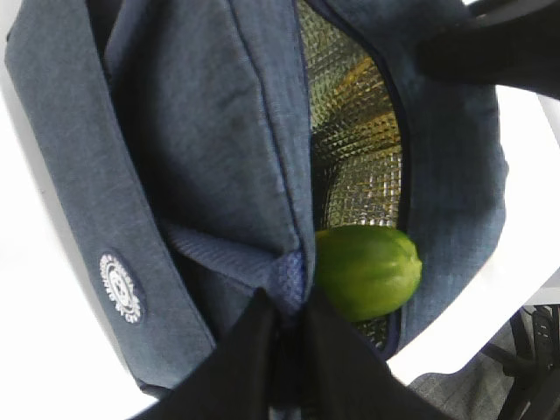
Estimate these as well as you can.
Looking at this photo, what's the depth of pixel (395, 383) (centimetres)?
The camera is 7.3 centimetres from pixel (395, 383).

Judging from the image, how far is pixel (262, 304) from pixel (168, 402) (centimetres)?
Around 3.6 centimetres, point to point.

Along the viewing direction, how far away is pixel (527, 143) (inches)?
Estimated at 23.6 inches.

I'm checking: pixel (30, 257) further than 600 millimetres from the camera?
no

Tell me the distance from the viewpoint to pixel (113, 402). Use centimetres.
It's 25.3 centimetres away.

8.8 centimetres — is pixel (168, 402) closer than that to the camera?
yes

